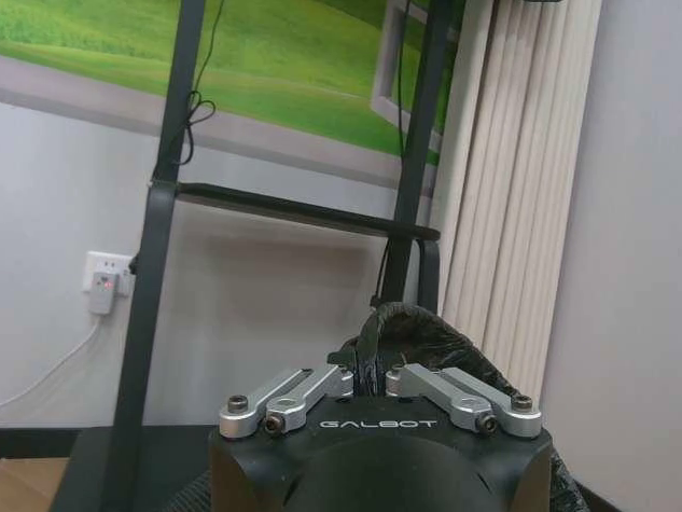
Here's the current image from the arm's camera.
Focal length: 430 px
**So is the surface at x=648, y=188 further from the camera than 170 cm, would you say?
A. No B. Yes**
A

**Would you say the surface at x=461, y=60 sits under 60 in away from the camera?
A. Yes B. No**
A

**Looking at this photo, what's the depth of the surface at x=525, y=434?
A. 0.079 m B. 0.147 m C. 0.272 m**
B

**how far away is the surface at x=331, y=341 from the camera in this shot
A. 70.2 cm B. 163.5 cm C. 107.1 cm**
C

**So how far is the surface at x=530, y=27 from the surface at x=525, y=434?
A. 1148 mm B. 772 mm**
A

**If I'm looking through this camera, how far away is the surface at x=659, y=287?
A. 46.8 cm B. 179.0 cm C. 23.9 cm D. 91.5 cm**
D

